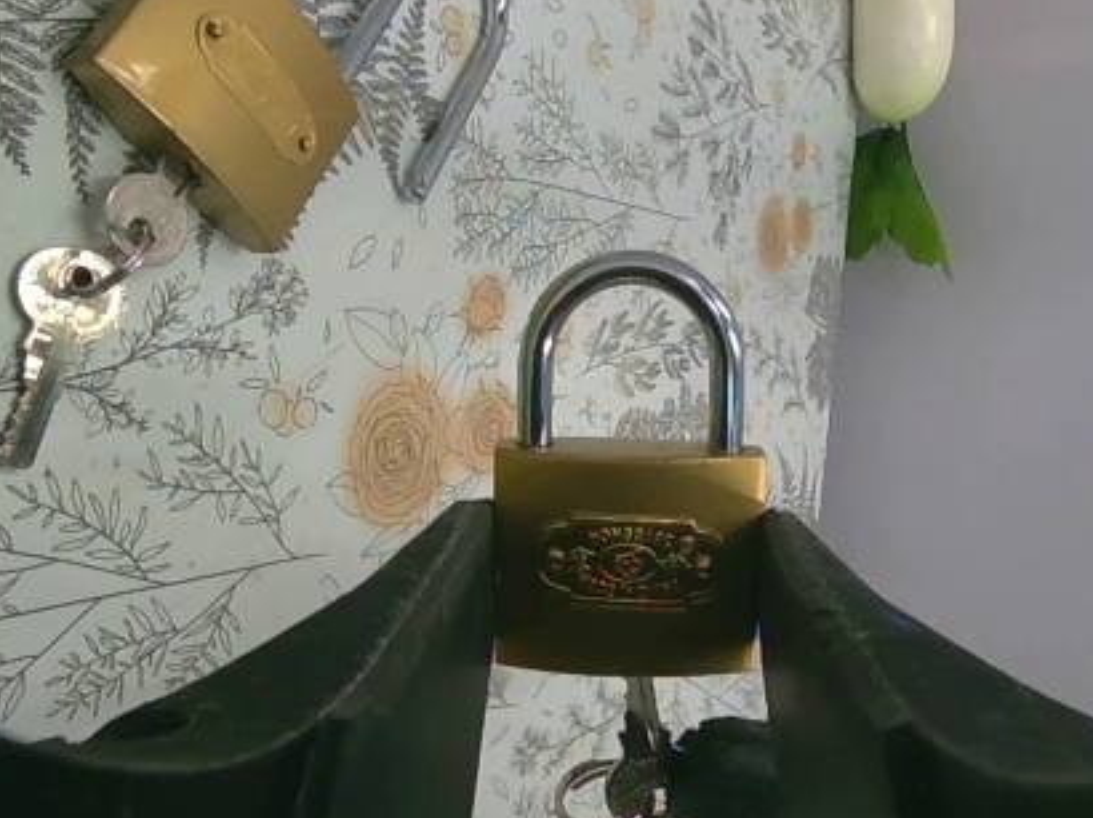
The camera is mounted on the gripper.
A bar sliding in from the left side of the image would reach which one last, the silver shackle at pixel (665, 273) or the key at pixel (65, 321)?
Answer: the silver shackle
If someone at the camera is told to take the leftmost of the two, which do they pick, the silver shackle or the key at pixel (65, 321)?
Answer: the key
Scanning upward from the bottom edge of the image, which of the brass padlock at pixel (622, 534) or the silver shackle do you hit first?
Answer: the brass padlock
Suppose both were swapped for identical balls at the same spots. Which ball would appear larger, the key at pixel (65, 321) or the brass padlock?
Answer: the brass padlock
